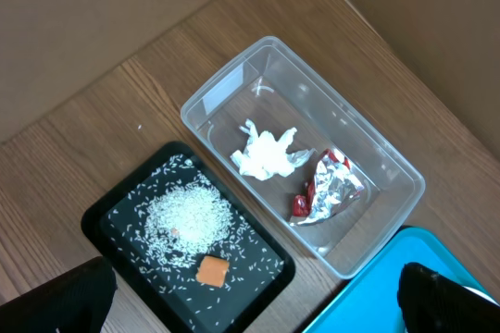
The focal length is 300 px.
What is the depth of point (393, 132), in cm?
53.5
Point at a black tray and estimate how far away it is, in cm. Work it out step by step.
Position in the image: (247, 295)
Edge pixels: (138, 294), (239, 202)
Size in the image = √((239 − 138)² + (294 − 202)²) = 137 px
Physical size ≈ 19.8 cm
Depth = focal length × physical size / size in the image = 300 × 19.8 / 137 = 43.4 cm
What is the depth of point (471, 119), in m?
0.540
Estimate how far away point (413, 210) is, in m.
0.510
